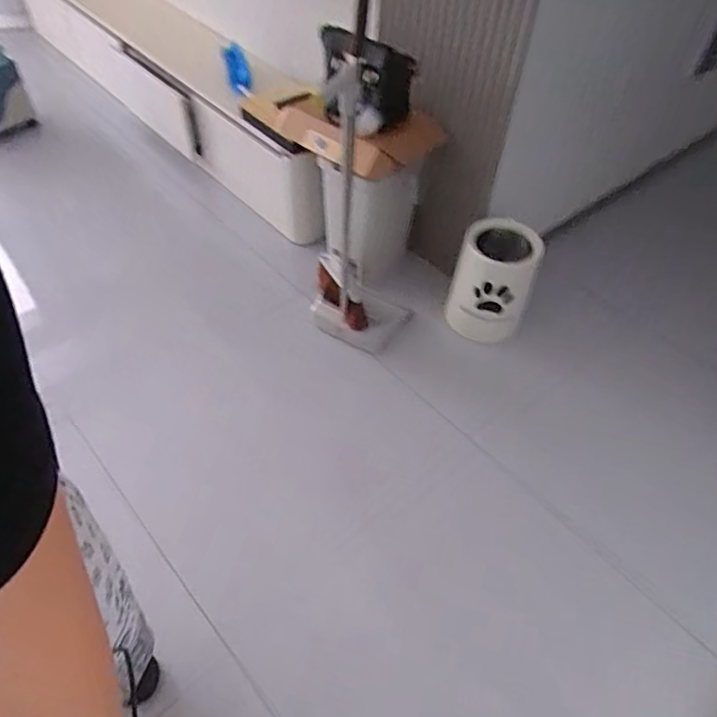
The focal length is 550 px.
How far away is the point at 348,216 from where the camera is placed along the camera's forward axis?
181.5 centimetres

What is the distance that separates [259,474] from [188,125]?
5.365ft

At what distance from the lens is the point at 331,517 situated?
1.711 m

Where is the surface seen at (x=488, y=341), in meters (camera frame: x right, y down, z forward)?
(0.424, -0.053, 1.780)

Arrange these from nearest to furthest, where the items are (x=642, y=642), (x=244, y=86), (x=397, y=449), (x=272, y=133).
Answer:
(x=642, y=642), (x=397, y=449), (x=272, y=133), (x=244, y=86)

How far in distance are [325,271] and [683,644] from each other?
4.766 feet

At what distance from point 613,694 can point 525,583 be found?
32.3 cm

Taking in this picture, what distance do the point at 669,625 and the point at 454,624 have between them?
54.5cm

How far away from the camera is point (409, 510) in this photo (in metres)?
1.653

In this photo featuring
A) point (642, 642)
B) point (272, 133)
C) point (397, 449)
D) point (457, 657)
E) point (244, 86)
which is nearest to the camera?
point (642, 642)

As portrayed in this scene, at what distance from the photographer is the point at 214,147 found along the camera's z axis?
7.831 feet

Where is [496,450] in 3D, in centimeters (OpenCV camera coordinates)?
(40.4, 27.3, 158.0)

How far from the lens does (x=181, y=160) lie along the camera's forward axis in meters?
2.679

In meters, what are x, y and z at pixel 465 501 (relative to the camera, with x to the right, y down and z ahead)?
(0.318, 0.430, 1.600)

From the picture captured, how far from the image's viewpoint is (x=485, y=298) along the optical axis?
1.661 metres

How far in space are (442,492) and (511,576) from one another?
0.306m

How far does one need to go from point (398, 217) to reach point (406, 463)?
0.771m

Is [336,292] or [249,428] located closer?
[336,292]

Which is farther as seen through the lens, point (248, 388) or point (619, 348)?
point (248, 388)

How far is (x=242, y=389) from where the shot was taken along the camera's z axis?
211.6 cm

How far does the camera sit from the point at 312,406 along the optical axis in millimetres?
1954

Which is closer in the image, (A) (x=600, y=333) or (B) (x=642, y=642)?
(B) (x=642, y=642)

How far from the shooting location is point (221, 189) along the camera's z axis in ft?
8.060
